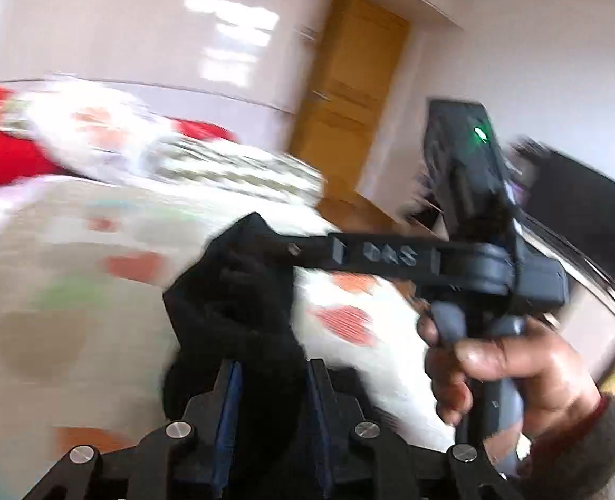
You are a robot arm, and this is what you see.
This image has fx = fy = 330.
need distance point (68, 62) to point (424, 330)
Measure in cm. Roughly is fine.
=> ~243 cm
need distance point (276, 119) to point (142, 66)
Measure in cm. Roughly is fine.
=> ~102 cm
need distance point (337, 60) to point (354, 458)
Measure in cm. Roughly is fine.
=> ~311 cm
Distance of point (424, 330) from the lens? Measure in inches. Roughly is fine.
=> ~6 in
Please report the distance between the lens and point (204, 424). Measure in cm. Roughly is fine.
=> ~8 cm
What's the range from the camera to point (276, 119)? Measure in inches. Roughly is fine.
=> ~87 in
